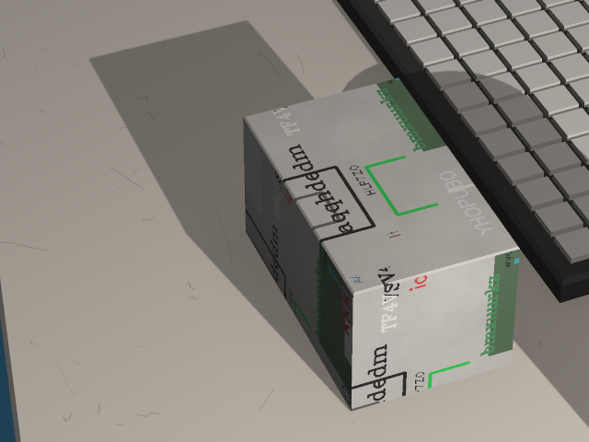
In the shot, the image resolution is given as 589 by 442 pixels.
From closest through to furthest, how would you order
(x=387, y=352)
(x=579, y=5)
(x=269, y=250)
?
(x=387, y=352)
(x=269, y=250)
(x=579, y=5)

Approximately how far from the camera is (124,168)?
114.7cm

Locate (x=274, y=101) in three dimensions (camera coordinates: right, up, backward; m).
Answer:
(-0.010, 0.058, -1.184)

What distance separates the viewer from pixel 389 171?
1039mm

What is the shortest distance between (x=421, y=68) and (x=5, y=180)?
20.7 cm

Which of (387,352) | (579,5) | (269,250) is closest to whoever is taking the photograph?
(387,352)

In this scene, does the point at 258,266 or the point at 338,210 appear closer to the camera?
the point at 338,210

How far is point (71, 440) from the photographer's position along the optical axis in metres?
1.015

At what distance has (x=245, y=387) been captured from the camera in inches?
40.87

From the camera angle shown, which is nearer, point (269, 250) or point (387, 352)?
point (387, 352)

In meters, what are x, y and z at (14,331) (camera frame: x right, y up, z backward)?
(-0.122, -0.048, -1.064)

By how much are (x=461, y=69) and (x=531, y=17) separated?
55mm

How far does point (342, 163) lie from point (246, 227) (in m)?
0.083

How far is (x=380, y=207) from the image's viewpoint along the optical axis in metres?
1.022

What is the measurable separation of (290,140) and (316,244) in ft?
0.204

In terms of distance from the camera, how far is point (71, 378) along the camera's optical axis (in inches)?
41.03

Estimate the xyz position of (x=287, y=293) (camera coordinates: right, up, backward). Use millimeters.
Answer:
(-3, -32, -1072)

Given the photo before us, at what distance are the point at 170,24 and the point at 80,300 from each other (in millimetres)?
205

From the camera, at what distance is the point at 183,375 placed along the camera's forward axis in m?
1.044

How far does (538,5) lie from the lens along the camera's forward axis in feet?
3.983

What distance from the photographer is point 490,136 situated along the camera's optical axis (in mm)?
1137

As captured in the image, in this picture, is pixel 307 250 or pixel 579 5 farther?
pixel 579 5

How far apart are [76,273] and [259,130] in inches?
4.24
